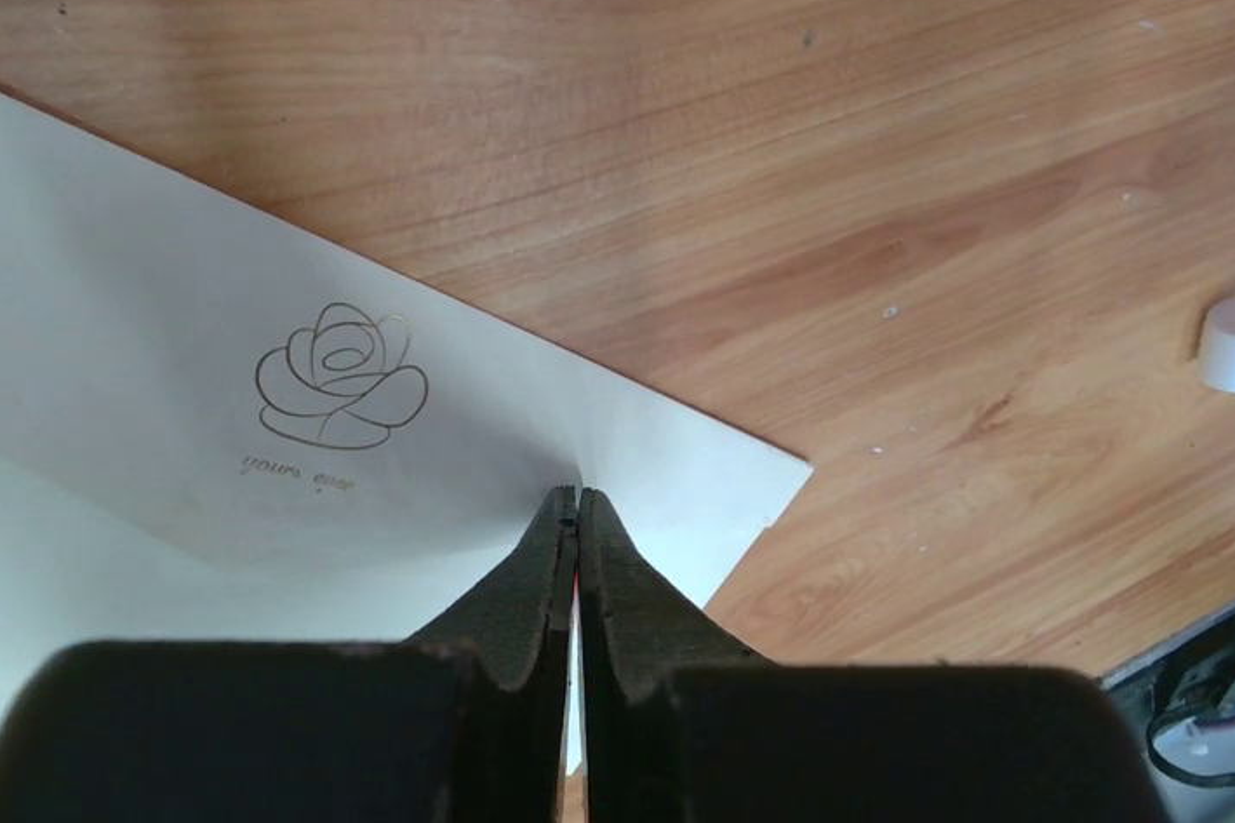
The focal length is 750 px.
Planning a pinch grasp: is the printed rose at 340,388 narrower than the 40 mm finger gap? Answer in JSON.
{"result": true}
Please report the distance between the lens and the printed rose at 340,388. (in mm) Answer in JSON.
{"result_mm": 122}
